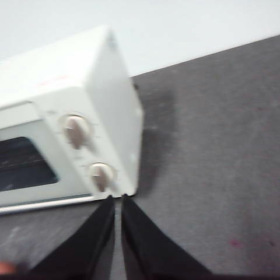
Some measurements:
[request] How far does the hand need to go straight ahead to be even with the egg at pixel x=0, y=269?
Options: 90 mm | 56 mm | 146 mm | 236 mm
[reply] 146 mm
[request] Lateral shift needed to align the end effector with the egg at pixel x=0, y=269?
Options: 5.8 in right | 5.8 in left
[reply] 5.8 in left
